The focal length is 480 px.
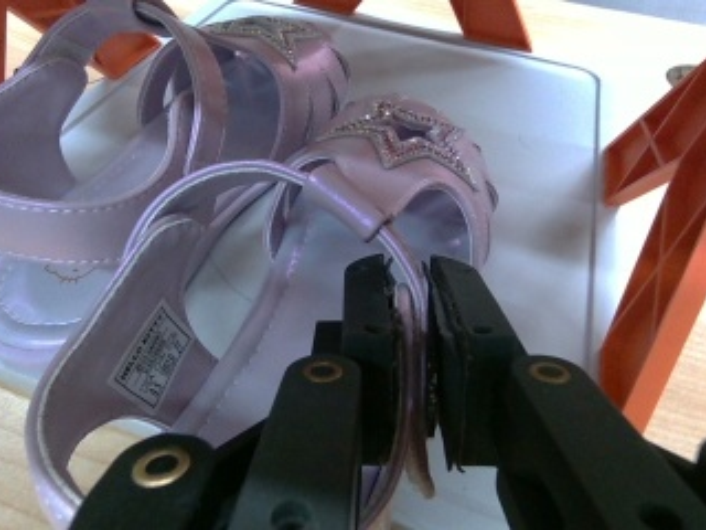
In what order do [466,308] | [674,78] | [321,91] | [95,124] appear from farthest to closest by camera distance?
[674,78], [95,124], [321,91], [466,308]

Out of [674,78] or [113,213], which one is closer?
[113,213]

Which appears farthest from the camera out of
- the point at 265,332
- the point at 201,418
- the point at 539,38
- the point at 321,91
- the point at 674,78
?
the point at 539,38

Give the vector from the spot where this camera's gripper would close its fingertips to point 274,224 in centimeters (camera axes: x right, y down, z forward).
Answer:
(-3.5, -1.9, 3.3)

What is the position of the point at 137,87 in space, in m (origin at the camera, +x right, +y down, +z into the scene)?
(-0.103, -0.086, 0.232)

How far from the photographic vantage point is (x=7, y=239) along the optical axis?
0.106m

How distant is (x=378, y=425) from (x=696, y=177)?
0.351 feet

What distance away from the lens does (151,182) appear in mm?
96

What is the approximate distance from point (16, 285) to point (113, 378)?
8.3cm

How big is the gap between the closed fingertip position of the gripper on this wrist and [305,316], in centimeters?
3.1

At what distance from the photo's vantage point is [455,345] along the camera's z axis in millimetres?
75

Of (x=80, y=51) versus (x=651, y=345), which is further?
(x=80, y=51)

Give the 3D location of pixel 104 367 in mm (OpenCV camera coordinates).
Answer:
(-39, 16, 76)

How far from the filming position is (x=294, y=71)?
173mm

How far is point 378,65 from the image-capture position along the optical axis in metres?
0.252

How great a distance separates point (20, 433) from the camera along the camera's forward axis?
13.9 cm

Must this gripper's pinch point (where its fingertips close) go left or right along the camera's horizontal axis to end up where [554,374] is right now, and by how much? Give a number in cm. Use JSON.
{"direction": "right", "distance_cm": 1.7}

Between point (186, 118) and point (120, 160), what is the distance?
8.7 centimetres

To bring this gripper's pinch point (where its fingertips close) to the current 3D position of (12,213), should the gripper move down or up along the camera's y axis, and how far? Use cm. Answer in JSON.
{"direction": "up", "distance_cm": 1.7}

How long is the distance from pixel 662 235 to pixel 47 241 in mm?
152

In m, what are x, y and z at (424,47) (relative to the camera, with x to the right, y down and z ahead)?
(0.040, -0.121, 0.265)

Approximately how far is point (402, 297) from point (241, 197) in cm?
10.5

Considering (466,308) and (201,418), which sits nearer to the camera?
(466,308)

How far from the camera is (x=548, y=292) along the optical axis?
0.535 ft

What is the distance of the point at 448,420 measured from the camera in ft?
0.254

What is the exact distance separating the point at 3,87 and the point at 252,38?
7.8cm

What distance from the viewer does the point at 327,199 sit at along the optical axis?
0.090 metres
